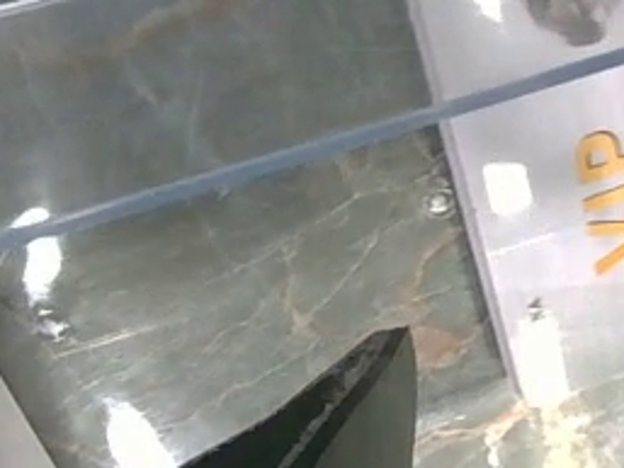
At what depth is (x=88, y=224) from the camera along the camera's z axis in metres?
0.16

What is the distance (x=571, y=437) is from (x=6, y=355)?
10.3 centimetres

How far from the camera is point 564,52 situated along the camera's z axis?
163 millimetres

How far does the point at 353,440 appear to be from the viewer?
4.28 inches

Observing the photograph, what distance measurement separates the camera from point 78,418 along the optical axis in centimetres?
18.2

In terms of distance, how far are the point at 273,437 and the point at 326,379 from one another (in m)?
0.02

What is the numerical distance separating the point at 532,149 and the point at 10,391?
0.291 ft

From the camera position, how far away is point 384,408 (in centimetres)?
12.5

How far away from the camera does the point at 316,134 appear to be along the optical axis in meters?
0.16

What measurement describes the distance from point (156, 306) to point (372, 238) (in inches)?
1.36

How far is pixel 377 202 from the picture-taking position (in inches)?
6.77

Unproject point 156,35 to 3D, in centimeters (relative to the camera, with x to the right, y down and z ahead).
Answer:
(-2.0, -2.7, 15.3)

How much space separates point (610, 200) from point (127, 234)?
0.257 ft

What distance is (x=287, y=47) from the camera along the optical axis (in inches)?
6.17

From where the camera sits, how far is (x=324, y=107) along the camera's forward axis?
162mm

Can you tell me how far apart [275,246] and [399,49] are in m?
0.04

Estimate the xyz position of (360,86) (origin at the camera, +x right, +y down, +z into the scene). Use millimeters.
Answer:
(8, -22, 161)

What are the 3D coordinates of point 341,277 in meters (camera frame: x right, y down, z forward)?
(0.005, 0.007, 0.178)
